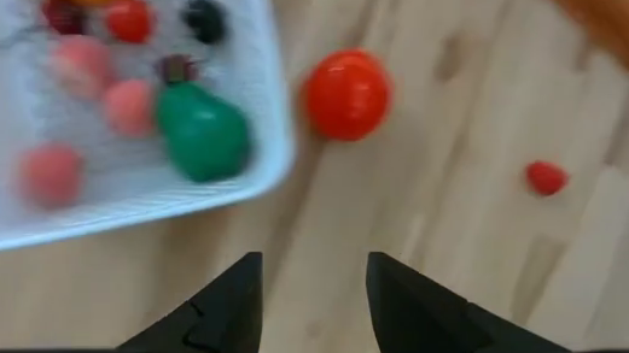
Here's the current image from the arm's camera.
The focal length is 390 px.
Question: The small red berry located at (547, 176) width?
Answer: A grasp on the small red berry located at (547, 176) requires a jaw opening of about 2.8 centimeters.

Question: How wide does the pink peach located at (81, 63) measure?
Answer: In reality, the pink peach located at (81, 63) is 3.3 centimeters wide.

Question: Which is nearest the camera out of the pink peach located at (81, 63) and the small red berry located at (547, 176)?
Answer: Checking the pink peach located at (81, 63) against the small red berry located at (547, 176), the one with less depth is the pink peach.

